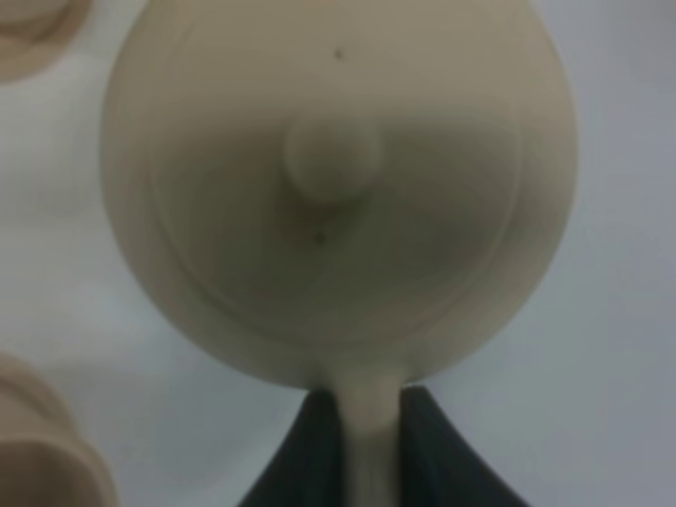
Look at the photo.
Depth check: is the point at <34, 43> in front of the point at <488, 416> from the camera's point of view?
yes
I'm trying to tell which is farther from the camera, the point at <58, 284> or the point at <594, 442>.
the point at <594, 442>
How far from the camera would you say the point at <601, 420> is?
~25.6cm
Range to the point at <227, 440>?
~22.9cm
Could you estimate how far the point at <34, 244> is from the camera?
~17.3cm
